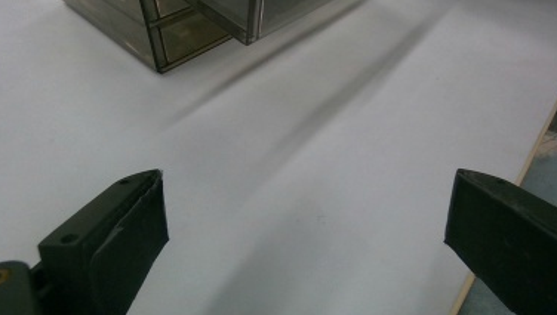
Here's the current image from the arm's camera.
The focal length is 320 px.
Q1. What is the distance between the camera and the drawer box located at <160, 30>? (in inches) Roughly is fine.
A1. Approximately 8 in

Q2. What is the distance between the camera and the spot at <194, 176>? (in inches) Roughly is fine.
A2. Approximately 7 in

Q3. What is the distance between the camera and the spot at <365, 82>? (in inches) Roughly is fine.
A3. Approximately 9 in

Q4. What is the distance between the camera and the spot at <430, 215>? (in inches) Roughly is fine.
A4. Approximately 7 in

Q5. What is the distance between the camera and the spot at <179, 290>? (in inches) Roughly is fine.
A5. Approximately 6 in

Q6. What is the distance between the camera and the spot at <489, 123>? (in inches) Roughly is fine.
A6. Approximately 9 in

